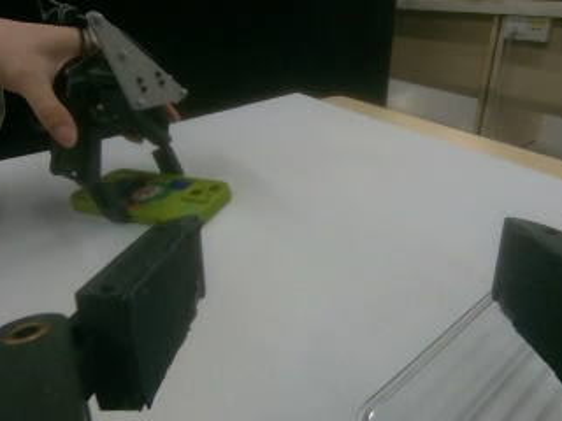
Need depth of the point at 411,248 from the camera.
It's 296 millimetres away.
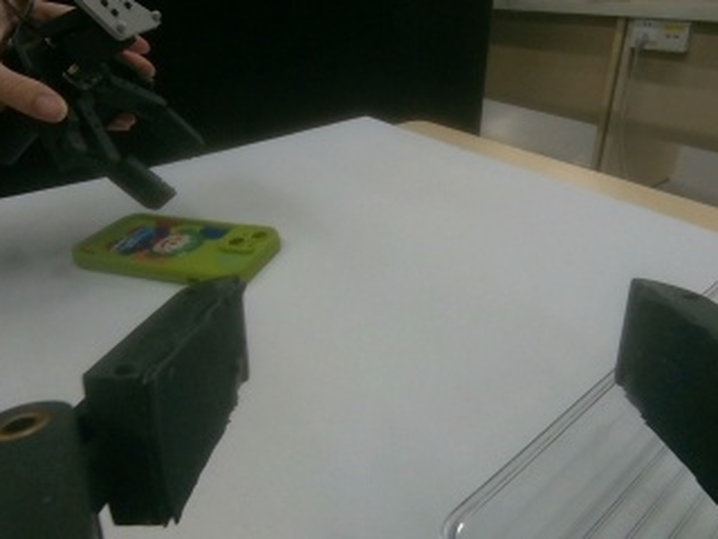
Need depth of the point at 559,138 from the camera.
It's 2287 millimetres away.
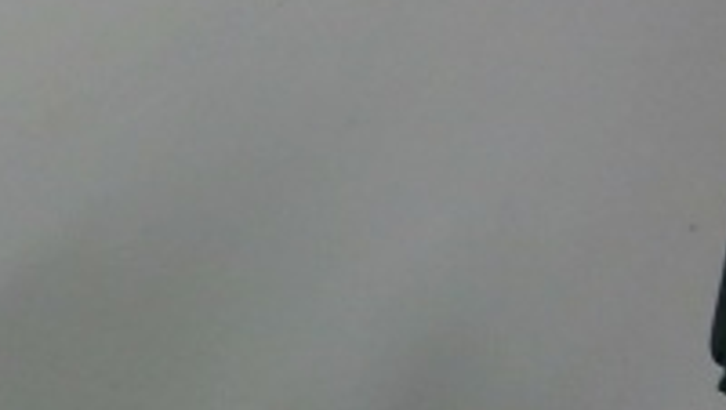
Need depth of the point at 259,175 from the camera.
It's 210 millimetres away.
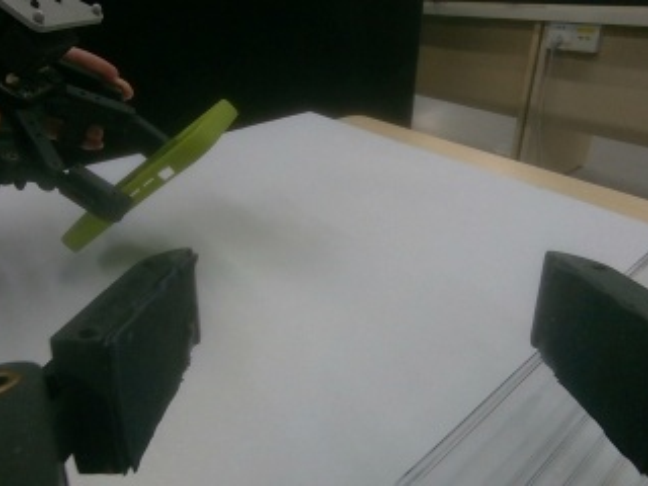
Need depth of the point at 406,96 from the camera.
It's 1482 millimetres away.
